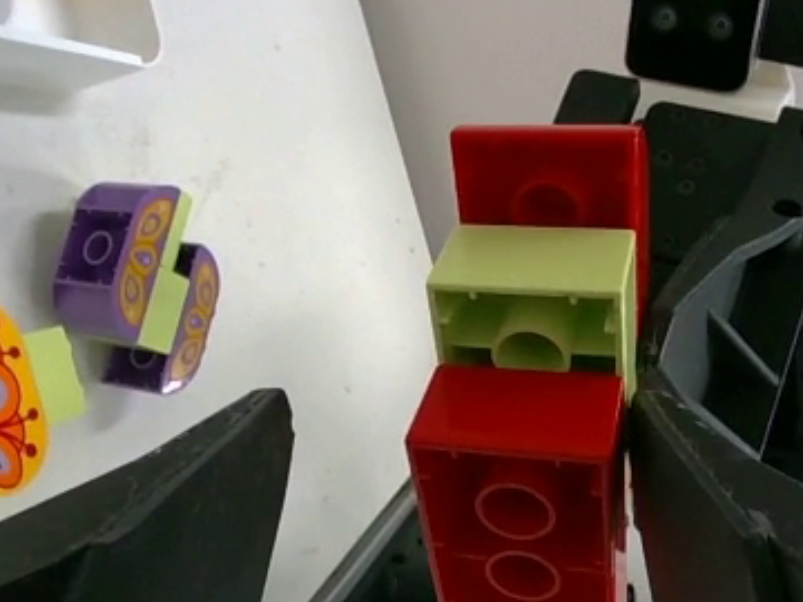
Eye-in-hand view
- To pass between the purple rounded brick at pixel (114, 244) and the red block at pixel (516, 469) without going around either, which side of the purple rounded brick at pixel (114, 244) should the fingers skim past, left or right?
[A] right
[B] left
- [A] right
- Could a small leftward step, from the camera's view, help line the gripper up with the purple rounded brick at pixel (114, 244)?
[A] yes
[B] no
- [A] yes
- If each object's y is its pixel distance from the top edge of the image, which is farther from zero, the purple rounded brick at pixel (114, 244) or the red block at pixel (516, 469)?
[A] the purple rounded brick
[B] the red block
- [B] the red block
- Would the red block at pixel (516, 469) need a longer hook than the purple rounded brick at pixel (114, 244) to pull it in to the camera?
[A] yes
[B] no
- [B] no
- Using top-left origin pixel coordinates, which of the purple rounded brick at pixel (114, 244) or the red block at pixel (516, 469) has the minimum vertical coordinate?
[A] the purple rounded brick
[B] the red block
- [A] the purple rounded brick
